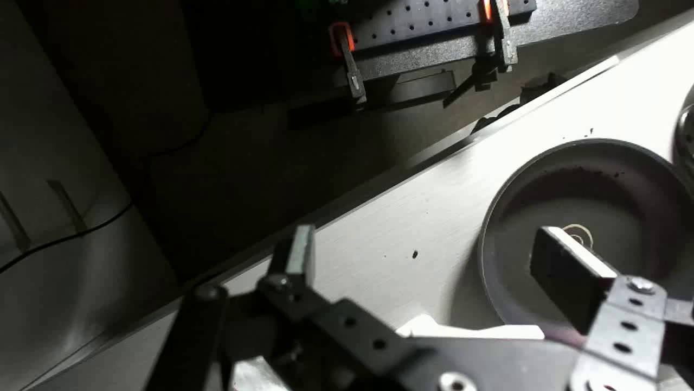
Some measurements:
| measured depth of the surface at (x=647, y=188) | 56.3 cm |
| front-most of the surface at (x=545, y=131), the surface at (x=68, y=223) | the surface at (x=545, y=131) |
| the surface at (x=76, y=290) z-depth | 100.8 cm |
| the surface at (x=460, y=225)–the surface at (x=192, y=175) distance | 124.9 cm |
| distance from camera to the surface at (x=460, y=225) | 60.0 cm |
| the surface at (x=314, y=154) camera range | 157.6 cm |
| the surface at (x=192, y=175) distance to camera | 156.7 cm |
